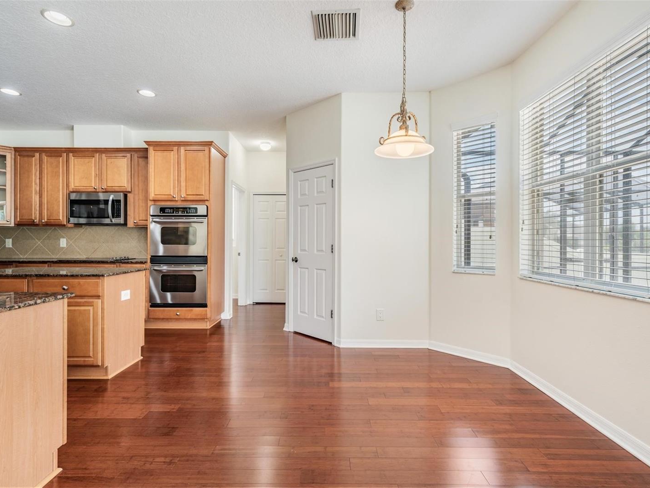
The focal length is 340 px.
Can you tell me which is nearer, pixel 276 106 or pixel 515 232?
pixel 515 232

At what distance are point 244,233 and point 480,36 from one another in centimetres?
465

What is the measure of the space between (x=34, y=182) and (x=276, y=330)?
12.8 ft

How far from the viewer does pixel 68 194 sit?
4.77m

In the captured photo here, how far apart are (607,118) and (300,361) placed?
2994mm

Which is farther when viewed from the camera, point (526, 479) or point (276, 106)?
point (276, 106)

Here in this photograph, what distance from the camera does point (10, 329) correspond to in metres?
1.45

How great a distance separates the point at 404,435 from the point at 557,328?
1.45 meters

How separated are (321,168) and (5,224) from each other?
14.4ft

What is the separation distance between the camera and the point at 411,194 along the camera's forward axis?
12.2 ft

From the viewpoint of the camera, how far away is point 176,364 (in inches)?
128

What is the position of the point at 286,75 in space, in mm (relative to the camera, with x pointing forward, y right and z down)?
(3384, -377, -1657)

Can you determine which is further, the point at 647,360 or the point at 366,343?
the point at 366,343

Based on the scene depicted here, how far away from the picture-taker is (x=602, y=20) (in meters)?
2.15

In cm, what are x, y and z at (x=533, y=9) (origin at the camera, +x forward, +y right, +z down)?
(242, 147, -166)

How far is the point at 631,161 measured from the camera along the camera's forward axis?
1.96 metres

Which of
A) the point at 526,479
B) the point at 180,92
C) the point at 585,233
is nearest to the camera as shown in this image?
the point at 526,479

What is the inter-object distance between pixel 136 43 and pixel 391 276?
3185 millimetres

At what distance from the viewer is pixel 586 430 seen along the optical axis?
6.91ft

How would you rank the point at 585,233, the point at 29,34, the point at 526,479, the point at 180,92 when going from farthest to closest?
the point at 180,92 → the point at 29,34 → the point at 585,233 → the point at 526,479

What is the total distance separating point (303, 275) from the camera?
4.34 meters

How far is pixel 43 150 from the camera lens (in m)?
4.72

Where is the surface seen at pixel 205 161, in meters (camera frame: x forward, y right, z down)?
(4.55, -1.58, -1.08)
